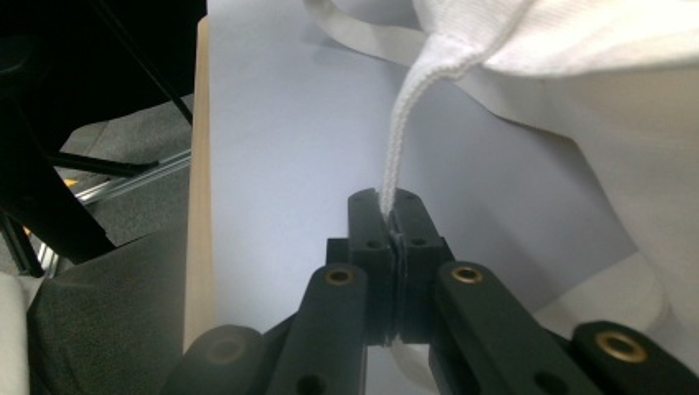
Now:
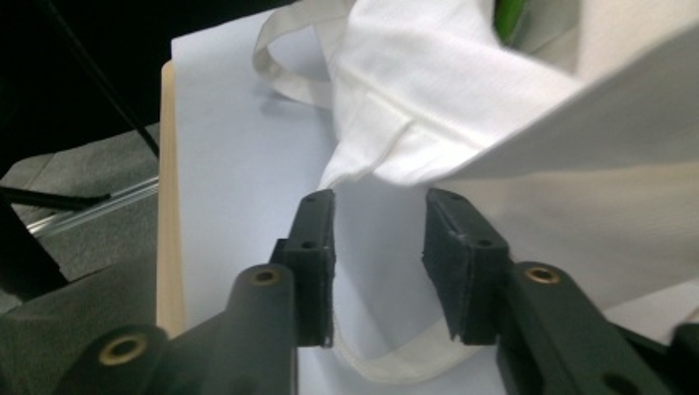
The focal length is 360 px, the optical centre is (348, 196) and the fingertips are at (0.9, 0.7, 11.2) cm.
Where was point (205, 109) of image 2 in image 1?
[241, 64]
